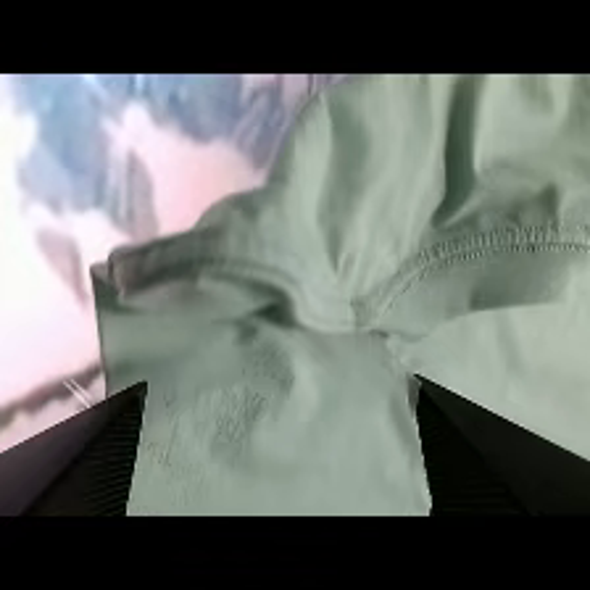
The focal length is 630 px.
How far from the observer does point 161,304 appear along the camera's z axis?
0.663 feet

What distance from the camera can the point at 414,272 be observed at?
0.266 meters

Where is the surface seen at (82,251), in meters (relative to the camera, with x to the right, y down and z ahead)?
(-0.056, -0.016, 0.184)

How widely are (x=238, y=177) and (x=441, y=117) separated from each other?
101 millimetres

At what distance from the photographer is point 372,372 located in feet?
0.895

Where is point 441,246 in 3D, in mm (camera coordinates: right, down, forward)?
(71, -25, 272)

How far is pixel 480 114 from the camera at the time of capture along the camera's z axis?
0.272m

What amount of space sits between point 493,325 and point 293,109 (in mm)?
184

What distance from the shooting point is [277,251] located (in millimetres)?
214

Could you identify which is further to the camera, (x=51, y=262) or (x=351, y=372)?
(x=351, y=372)

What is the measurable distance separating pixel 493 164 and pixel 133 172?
0.560 feet

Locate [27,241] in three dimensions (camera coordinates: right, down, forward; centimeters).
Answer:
(-6.8, -1.8, 17.4)

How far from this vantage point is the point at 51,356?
18.8 centimetres

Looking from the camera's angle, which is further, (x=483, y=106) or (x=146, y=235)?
(x=483, y=106)

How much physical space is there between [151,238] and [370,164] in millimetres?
91

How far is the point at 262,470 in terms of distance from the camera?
9.78 inches

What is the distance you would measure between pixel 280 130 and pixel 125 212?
0.062m

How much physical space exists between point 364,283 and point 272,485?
0.294ft

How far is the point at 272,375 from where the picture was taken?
0.768 feet

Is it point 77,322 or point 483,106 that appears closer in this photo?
point 77,322

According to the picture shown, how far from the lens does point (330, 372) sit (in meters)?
0.255
